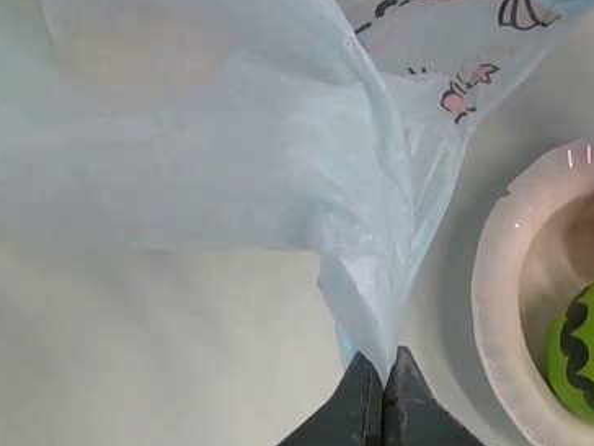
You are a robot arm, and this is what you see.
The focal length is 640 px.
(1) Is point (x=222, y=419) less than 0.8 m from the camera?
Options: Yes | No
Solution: Yes
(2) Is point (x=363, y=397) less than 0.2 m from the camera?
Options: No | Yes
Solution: Yes
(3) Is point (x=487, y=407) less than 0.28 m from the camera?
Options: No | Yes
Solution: No
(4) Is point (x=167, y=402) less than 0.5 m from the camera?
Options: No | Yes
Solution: Yes
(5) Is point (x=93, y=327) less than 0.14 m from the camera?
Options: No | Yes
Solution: No
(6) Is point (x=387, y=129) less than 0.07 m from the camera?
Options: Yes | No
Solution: No
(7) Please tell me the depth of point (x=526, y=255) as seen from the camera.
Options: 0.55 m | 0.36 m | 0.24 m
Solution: 0.36 m
